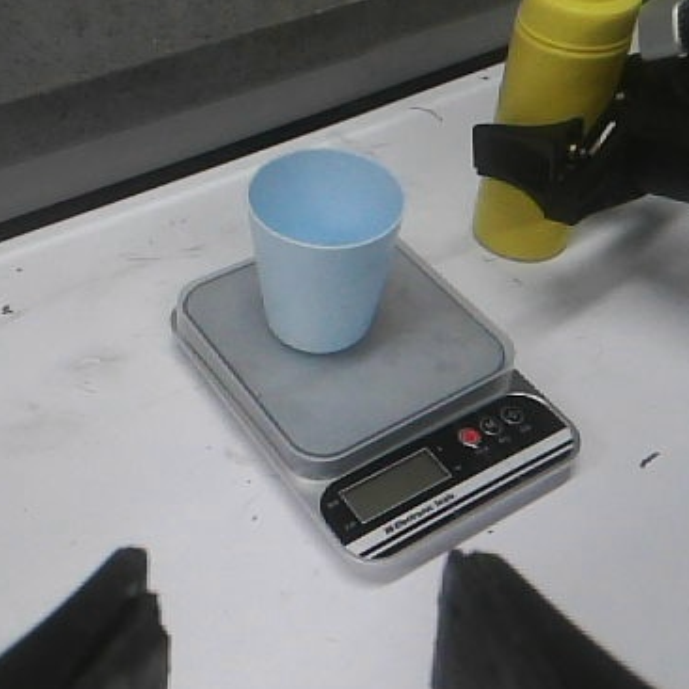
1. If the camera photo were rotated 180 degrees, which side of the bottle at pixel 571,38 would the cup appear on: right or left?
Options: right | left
right
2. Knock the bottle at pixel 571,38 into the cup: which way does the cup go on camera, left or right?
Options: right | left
left
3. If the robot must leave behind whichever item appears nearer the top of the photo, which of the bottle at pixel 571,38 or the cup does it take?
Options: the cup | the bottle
the cup
